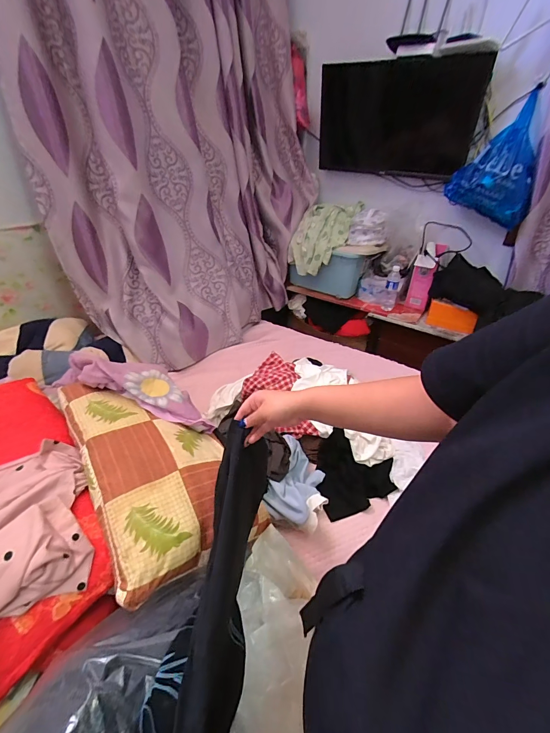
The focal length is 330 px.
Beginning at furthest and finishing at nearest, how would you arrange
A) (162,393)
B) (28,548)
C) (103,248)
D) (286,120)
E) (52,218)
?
(286,120), (103,248), (52,218), (162,393), (28,548)

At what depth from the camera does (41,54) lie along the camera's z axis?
3.075 feet

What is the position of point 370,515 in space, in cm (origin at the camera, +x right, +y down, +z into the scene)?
(25.5, 39.7, 87.0)

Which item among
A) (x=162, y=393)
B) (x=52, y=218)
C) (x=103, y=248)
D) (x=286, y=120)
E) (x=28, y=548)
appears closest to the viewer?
(x=28, y=548)

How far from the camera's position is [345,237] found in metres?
1.547

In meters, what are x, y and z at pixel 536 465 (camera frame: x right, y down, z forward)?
(0.148, 0.056, 0.185)

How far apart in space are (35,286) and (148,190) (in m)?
0.584

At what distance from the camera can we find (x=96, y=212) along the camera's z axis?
3.808ft

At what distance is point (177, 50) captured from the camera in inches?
46.06

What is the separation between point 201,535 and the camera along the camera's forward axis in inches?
24.55

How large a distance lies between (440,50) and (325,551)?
1.670 metres

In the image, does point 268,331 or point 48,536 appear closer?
point 48,536

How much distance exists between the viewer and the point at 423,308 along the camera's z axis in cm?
156.8

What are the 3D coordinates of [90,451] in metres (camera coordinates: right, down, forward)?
(-0.394, 0.182, 0.695)

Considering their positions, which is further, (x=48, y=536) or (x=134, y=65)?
(x=134, y=65)

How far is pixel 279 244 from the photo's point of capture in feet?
5.553

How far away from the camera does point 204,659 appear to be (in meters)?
0.387

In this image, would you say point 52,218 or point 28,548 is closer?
point 28,548

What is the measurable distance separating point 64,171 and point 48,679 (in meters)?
1.254

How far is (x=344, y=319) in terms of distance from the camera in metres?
1.686

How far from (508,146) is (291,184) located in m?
0.904

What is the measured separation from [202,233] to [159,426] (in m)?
0.912

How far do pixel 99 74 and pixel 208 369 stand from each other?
100.7 centimetres
